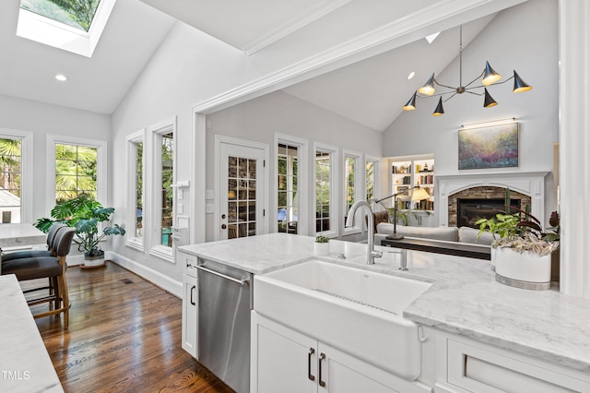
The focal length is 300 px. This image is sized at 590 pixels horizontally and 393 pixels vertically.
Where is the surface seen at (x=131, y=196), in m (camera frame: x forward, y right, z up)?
(4.86, -2.67, -0.01)

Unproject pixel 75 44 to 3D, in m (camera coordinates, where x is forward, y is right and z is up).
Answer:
(4.08, -3.00, 2.07)

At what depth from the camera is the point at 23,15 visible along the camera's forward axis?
366cm

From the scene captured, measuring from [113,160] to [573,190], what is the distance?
6.07 meters

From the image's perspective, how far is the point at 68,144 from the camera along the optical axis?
496cm

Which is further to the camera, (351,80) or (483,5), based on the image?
(351,80)

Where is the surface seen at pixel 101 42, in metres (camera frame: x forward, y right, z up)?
(4.03, -2.61, 2.07)

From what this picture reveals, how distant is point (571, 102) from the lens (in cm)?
119

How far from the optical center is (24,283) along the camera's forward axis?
13.2 ft

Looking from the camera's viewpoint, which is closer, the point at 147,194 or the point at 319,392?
the point at 319,392

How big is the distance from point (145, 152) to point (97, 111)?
5.52ft

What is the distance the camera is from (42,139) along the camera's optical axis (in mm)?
4668

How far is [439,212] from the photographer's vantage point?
22.2 feet

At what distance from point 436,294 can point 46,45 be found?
17.0 ft

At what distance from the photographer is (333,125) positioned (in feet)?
18.4

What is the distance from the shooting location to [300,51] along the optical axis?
2.25 meters

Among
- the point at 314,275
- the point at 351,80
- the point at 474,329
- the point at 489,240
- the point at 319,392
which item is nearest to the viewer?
the point at 474,329

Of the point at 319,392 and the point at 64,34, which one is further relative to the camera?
the point at 64,34

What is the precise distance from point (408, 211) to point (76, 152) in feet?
21.8

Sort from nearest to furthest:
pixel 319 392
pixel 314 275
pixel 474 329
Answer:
pixel 474 329, pixel 319 392, pixel 314 275

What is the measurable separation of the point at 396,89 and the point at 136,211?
5.49m

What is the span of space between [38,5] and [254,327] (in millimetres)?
4748

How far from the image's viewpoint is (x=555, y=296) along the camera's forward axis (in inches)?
46.8
